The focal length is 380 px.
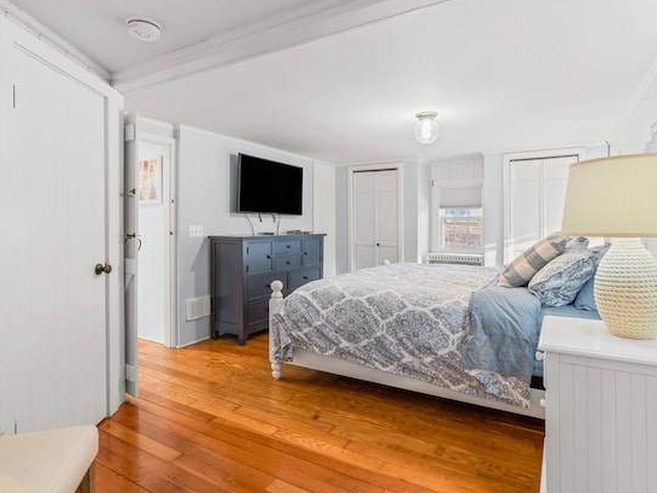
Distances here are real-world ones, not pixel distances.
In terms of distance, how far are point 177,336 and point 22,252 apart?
2.26 m

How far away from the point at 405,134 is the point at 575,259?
8.21ft

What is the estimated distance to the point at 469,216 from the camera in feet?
18.7

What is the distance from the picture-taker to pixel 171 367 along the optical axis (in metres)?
3.33

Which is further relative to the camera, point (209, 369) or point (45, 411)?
point (209, 369)

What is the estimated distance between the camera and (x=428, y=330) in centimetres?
229

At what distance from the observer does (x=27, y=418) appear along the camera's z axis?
1.85 metres

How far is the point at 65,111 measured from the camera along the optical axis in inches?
80.4

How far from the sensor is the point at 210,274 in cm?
421

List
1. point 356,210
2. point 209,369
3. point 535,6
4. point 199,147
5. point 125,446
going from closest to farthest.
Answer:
1. point 535,6
2. point 125,446
3. point 209,369
4. point 199,147
5. point 356,210

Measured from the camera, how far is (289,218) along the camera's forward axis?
530cm

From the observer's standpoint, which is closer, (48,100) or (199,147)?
(48,100)

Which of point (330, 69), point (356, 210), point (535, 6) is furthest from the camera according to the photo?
point (356, 210)

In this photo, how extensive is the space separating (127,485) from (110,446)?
0.41 meters

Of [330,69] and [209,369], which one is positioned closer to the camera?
[330,69]

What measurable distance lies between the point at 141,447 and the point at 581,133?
15.9 ft

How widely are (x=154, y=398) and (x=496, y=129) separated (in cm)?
393

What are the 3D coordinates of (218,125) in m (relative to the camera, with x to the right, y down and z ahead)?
(-1.10, -1.22, 3.93)

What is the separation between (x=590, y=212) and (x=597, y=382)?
574mm

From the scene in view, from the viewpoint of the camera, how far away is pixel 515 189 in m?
4.88

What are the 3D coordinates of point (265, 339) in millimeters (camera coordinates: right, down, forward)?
(-658, 985, 4124)

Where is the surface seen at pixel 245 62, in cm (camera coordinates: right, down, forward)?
(-51, -115, 240)

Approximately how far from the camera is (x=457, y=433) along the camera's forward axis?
2158 mm
